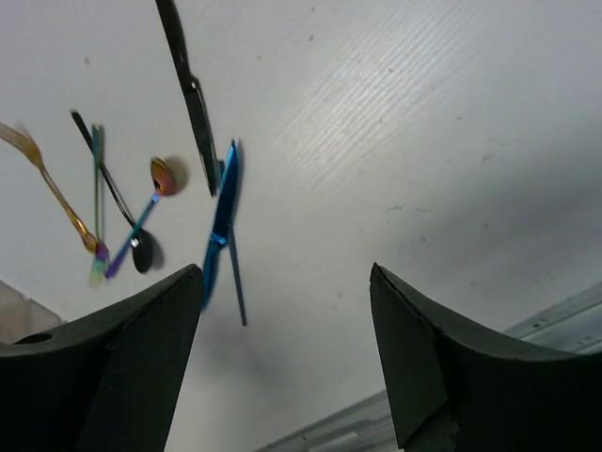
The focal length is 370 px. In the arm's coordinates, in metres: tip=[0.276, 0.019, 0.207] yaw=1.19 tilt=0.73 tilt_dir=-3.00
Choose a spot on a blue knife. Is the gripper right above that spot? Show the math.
Blue knife: at (229, 185)
Where the gripper would land: (386, 195)
Offset right in the picture ~ -0.158 m
Offset up in the picture ~ -0.002 m
Picture right, in the arm's axes = (cos(yaw), sin(yaw)) = (cos(1.19), sin(1.19)) = (0.372, 0.928)
Picture up, in the arm's axes = (-sin(yaw), cos(yaw)) = (-0.928, 0.372)
Move = offset right * picture right + offset up * picture up = -0.158 * (0.372, 0.928) + (-0.002) * (-0.928, 0.372) = (-0.057, -0.147) m
Goal = tip + move = (0.276, 0.019) + (-0.057, -0.147) = (0.219, -0.128) m
Distance to move = sqrt((-0.057)**2 + (-0.147)**2) = 0.158 m
Lined up (within 0.02 m)? 0.158 >= 0.02, so no
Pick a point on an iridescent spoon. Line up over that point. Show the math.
Iridescent spoon: at (164, 179)
Where the gripper would land: (386, 195)
Offset right in the picture ~ -0.227 m
Offset up in the picture ~ 0.002 m
Picture right, in the arm's axes = (cos(yaw), sin(yaw)) = (cos(1.19), sin(1.19)) = (0.372, 0.928)
Picture up, in the arm's axes = (-sin(yaw), cos(yaw)) = (-0.928, 0.372)
Move = offset right * picture right + offset up * picture up = -0.227 * (0.372, 0.928) + 0.002 * (-0.928, 0.372) = (-0.086, -0.210) m
Goal = tip + move = (0.276, 0.019) + (-0.086, -0.210) = (0.190, -0.191) m
Distance to move = sqrt((-0.086)**2 + (-0.210)**2) = 0.227 m
Lined up already (within 0.02 m)? 0.227 >= 0.02, so no
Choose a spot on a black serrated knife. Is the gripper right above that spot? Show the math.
Black serrated knife: at (172, 25)
Where the gripper would land: (386, 195)
Offset right in the picture ~ -0.213 m
Offset up in the picture ~ 0.151 m
Picture right, in the arm's axes = (cos(yaw), sin(yaw)) = (cos(1.19), sin(1.19)) = (0.372, 0.928)
Picture up, in the arm's axes = (-sin(yaw), cos(yaw)) = (-0.928, 0.372)
Move = offset right * picture right + offset up * picture up = -0.213 * (0.372, 0.928) + 0.151 * (-0.928, 0.372) = (-0.219, -0.141) m
Goal = tip + move = (0.276, 0.019) + (-0.219, -0.141) = (0.057, -0.122) m
Distance to move = sqrt((-0.219)**2 + (-0.141)**2) = 0.260 m
Lined up (within 0.02 m)? 0.260 >= 0.02, so no
